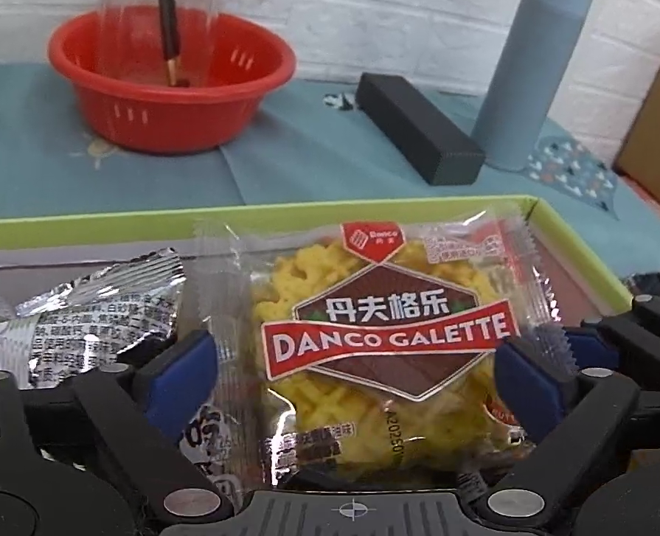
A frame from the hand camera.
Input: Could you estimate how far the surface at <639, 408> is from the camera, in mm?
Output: Somewhere near 90 millimeters.
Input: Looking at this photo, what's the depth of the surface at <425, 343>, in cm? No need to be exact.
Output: Roughly 17 centimeters from the viewpoint.
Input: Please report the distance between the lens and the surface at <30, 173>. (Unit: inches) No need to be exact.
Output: It's 13 inches away.
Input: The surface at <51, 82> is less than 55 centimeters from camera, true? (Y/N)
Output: Y
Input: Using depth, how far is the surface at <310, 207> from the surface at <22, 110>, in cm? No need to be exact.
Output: Looks like 30 centimeters.
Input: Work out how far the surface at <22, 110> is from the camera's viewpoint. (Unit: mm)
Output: It's about 377 millimeters away.
